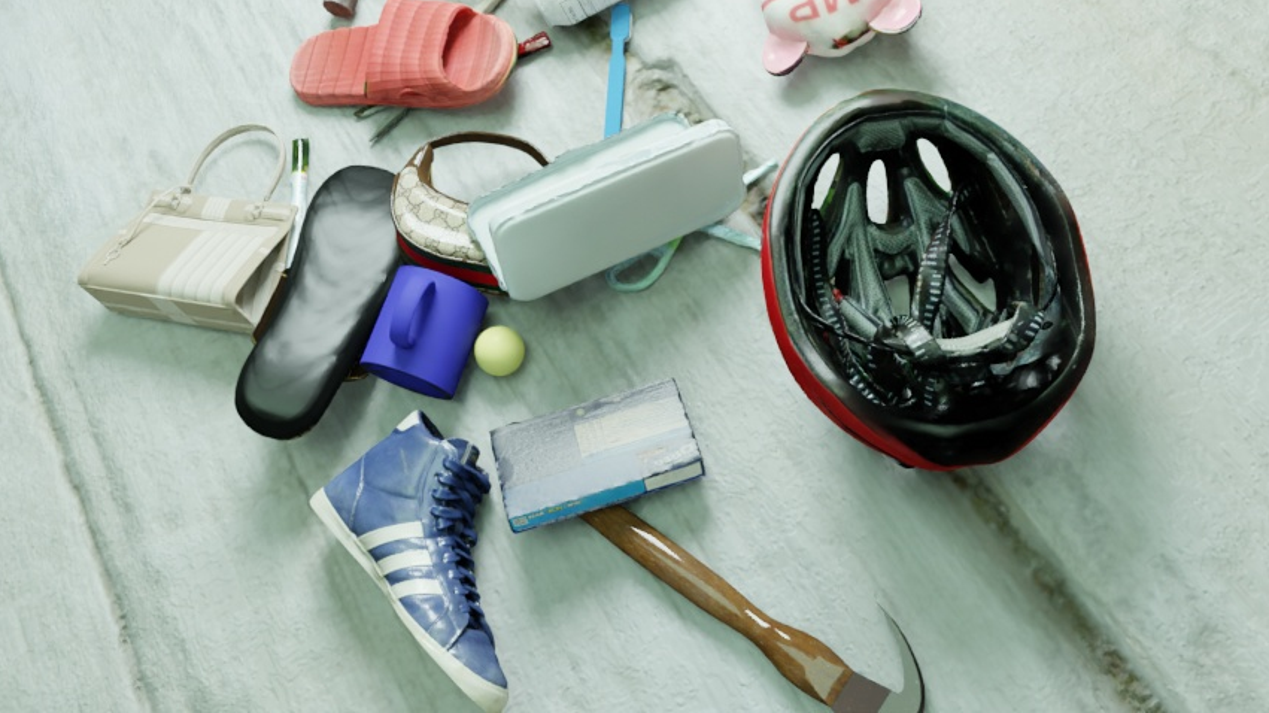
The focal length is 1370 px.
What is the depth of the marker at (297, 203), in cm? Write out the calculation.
Edge pixels: (298, 137), (290, 268)
True size parallel to the image plane ≈ 11.8 cm
Size in pixels = sqrt((298 - 290)^2 + (268 - 137)^2) = 131 px
Depth = focal length * true size / size in pixels = 1370 * 11.8 / 131 = 123.4 cm
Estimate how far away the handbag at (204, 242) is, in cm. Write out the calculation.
Edge pixels: (294, 147), (128, 316)
True size parallel to the image plane ≈ 21.5 cm
Size in pixels = sqrt((294 - 128)^2 + (316 - 147)^2) = 237 px
Depth = focal length * true size / size in pixels = 1370 * 21.5 / 237 = 124.3 cm
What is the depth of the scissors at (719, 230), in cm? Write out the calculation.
Edge pixels: (608, 286), (777, 166)
True size parallel to the image plane ≈ 17.0 cm
Size in pixels = sqrt((777 - 608)^2 + (286 - 166)^2) = 207 px
Depth = focal length * true size / size in pixels = 1370 * 17.0 / 207 = 112.5 cm
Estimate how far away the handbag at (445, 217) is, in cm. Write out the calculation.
Edge pixels: (484, 131), (436, 271)
True size parallel to the image plane ≈ 12.3 cm
Size in pixels = sqrt((484 - 436)^2 + (271 - 131)^2) = 148 px
Depth = focal length * true size / size in pixels = 1370 * 12.3 / 148 = 113.9 cm
